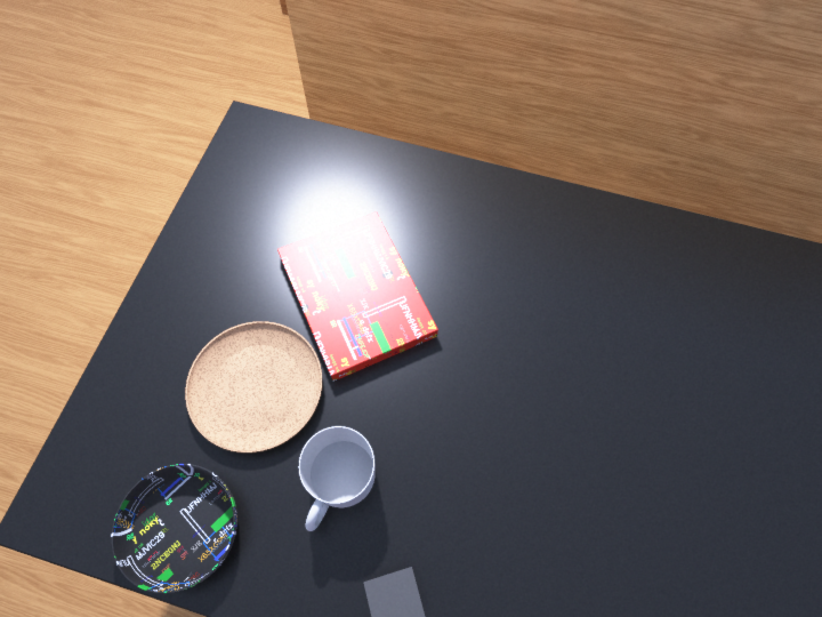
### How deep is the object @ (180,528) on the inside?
1.2 inches

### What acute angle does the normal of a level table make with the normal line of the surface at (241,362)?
0 degrees

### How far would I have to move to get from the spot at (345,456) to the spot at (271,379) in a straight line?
5.3 inches

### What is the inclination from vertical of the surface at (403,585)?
90 degrees

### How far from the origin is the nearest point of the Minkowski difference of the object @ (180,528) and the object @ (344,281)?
6.6 inches

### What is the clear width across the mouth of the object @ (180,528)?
5.0 inches

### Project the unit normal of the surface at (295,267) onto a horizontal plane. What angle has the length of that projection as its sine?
0 degrees

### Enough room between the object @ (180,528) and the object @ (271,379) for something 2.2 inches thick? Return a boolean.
false

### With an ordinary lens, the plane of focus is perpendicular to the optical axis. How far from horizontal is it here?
24 degrees

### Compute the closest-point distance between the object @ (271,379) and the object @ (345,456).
1.2 inches

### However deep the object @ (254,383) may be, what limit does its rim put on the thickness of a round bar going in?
6.3 inches

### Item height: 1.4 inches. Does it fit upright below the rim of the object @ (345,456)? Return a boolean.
true

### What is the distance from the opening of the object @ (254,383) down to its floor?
0.6 inches

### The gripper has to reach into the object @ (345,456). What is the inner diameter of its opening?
3.1 inches

